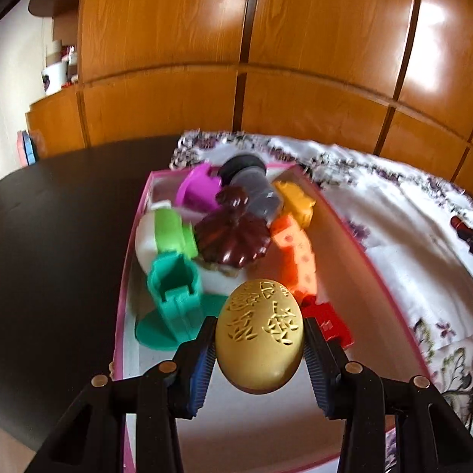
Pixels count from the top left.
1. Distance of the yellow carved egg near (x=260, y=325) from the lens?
97 millimetres, roughly.
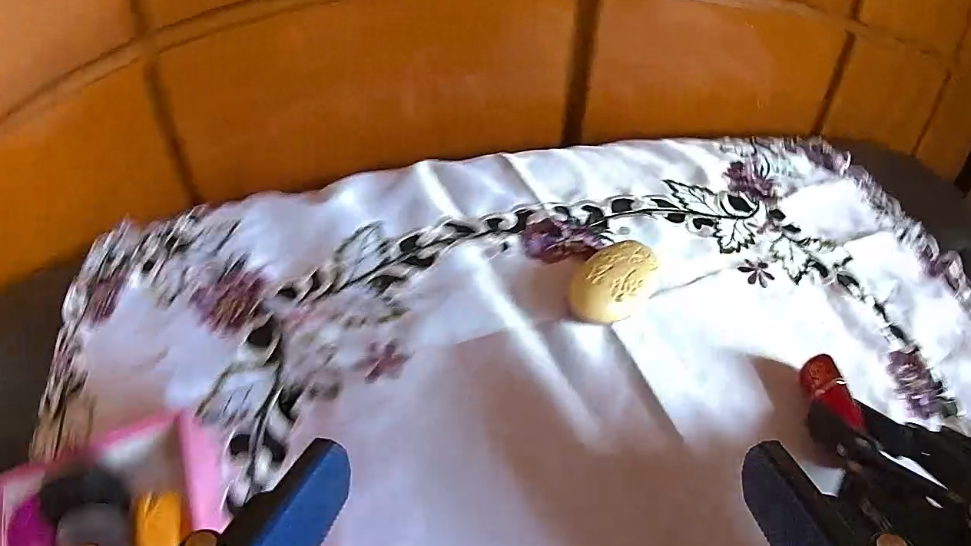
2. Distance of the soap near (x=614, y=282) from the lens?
270 millimetres, roughly.
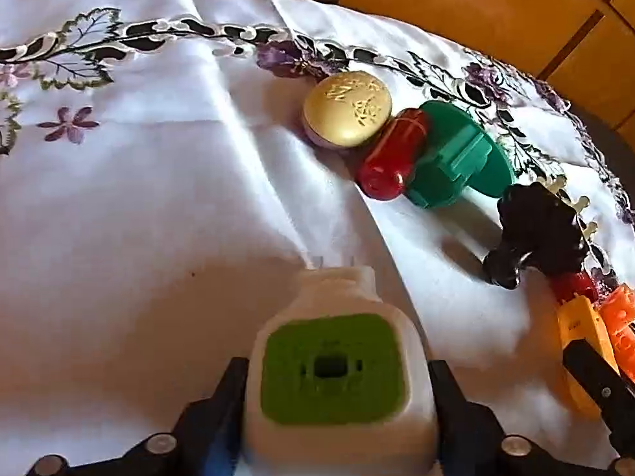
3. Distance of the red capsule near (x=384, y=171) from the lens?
186 millimetres, roughly.
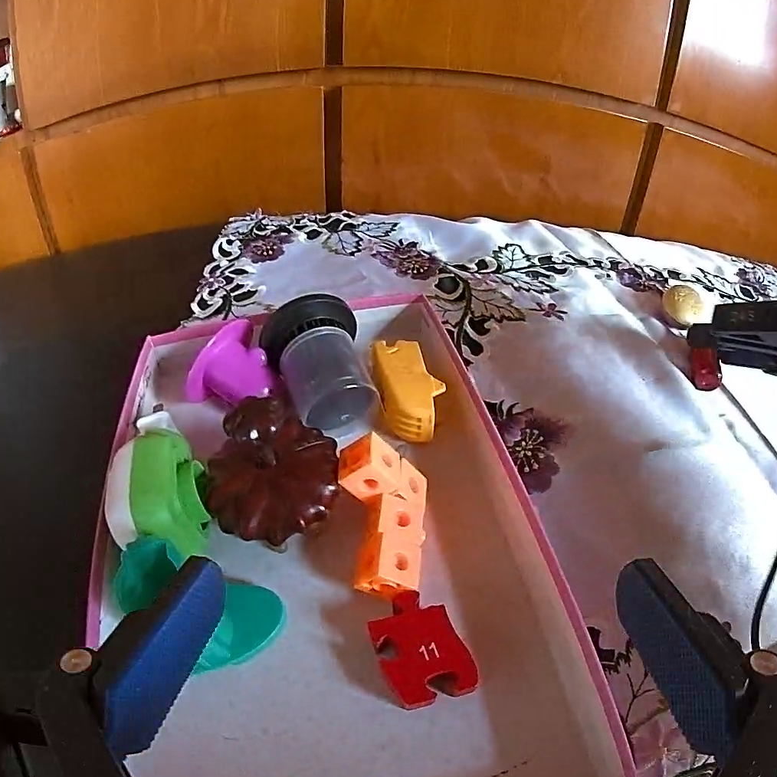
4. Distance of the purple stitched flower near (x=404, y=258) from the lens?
396 millimetres, roughly.
